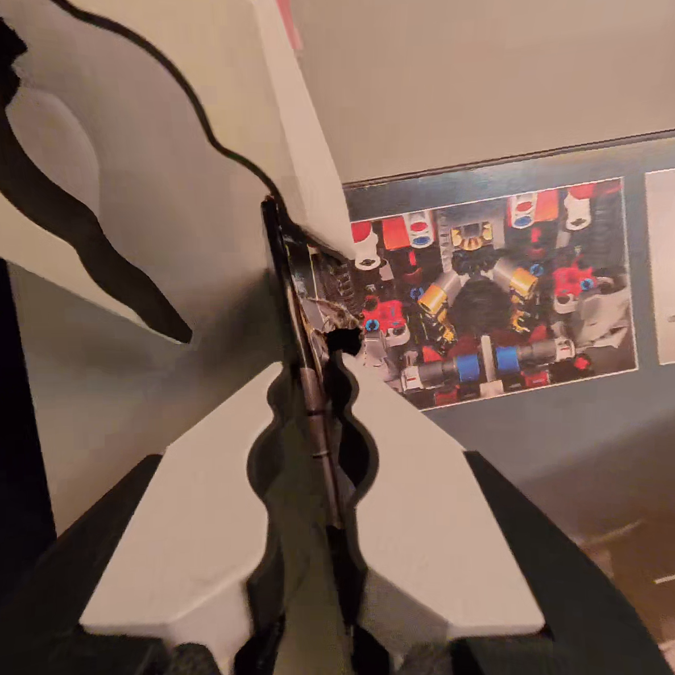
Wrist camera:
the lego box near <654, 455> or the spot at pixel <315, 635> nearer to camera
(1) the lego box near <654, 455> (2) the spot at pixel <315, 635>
(1) the lego box near <654, 455>
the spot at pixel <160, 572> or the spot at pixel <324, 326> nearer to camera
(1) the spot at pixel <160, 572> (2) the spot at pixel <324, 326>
(1) the spot at pixel <160, 572>
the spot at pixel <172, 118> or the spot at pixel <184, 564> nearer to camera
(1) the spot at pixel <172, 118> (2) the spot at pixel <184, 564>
(2) the spot at pixel <184, 564>
